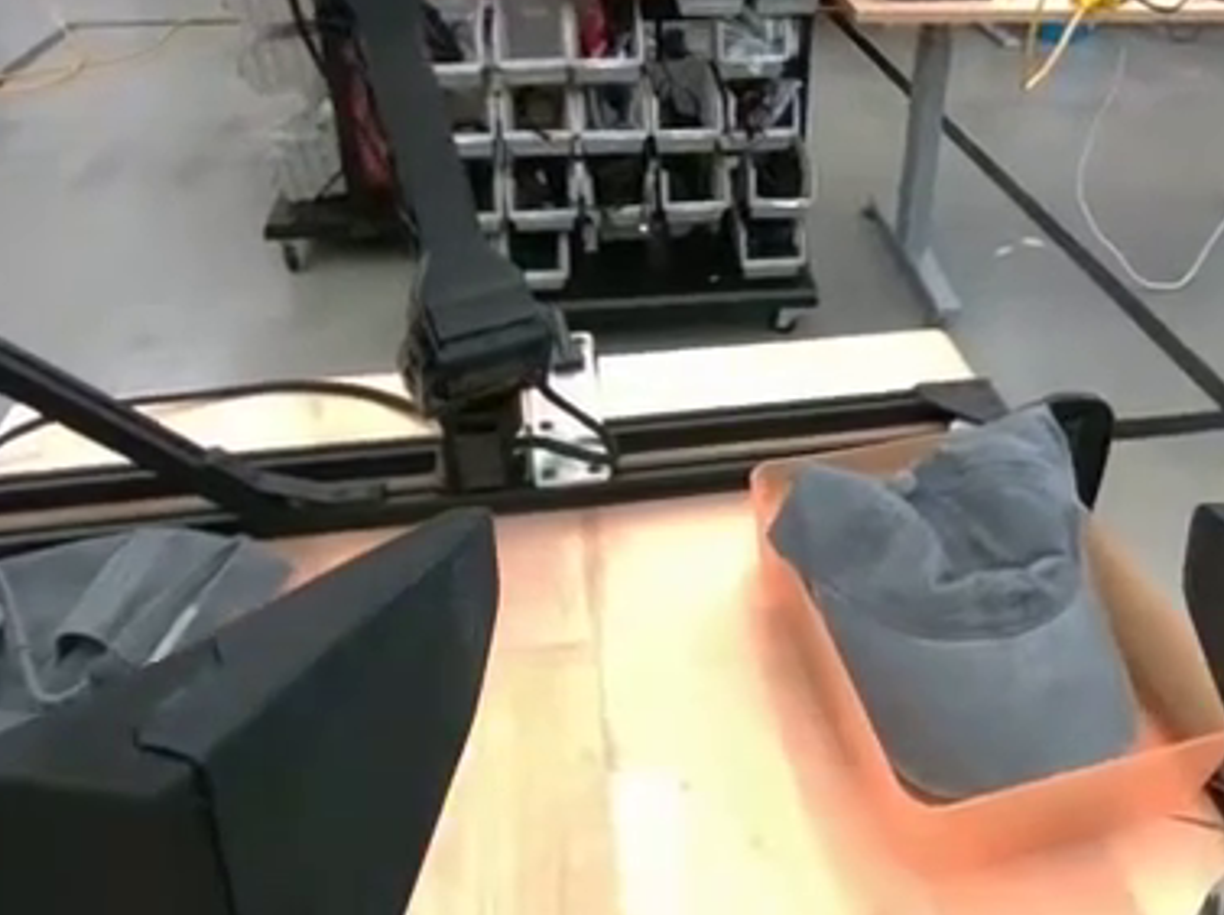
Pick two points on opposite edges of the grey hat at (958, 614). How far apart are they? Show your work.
Real span: about 13.0 cm
Edges: (840, 646), (1088, 580)
Span in the image = sqrt((1088 - 840)^2 + (646 - 580)^2) = 257 px
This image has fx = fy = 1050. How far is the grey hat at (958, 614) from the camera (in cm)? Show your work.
Distance from the camera = focal length * real span / span in the image = 1050 * 13.0 / 257 = 53.1 cm
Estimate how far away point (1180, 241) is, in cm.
306.6
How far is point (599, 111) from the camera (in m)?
2.261
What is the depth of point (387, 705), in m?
0.080
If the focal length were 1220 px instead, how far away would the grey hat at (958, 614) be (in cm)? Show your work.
Distance from the camera = focal length * real span / span in the image = 1220 * 13.0 / 257 = 61.7 cm
